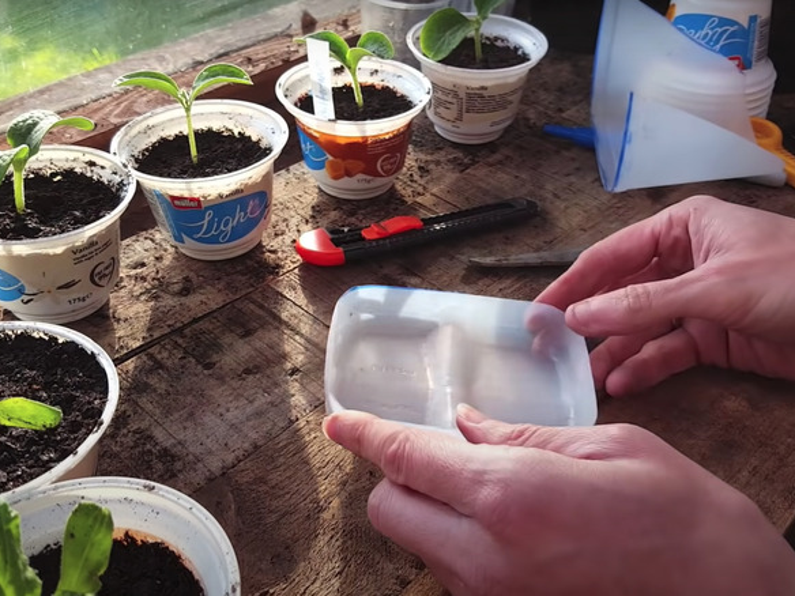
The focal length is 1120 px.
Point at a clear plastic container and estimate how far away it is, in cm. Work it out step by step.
Pixel: (456, 359)
Edge pixels: (328, 346), (590, 376)
Span in pixels = sqrt((590 - 328)^2 + (376 - 346)^2) = 264 px
Real span: about 11.6 cm
Depth = focal length * real span / span in pixels = 1120 * 11.6 / 264 = 49.2 cm
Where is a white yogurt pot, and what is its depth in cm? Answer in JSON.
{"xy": [55, 257], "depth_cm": 52.1}
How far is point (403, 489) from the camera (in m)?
0.42
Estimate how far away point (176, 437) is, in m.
0.49
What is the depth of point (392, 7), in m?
0.73
